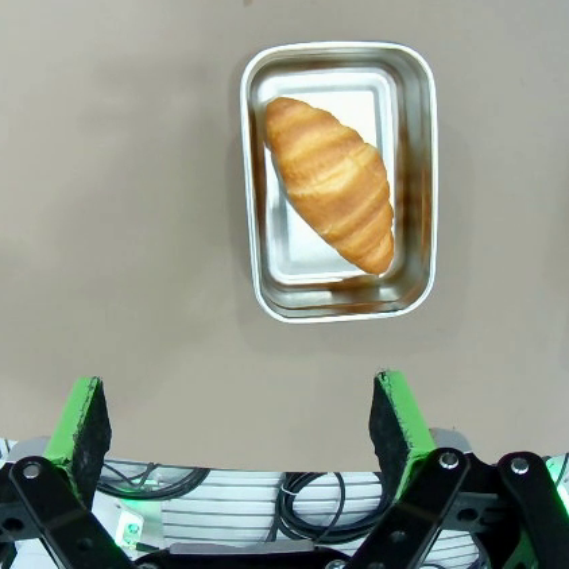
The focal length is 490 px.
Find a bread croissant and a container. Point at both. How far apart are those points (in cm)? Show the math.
Bread croissant: pixel (336, 181), depth ≈ 30.9 cm
Container: pixel (375, 86), depth ≈ 33.5 cm
Difference across the image ≈ 8.5 cm
Depth difference = 33.5 - 30.9 = 2.6 cm
Distance = √(difference across the image² + depth difference²) = √(8.5² + 2.6²) = 8.9 cm
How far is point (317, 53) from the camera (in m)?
0.318
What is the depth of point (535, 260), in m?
0.366
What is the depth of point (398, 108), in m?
0.338
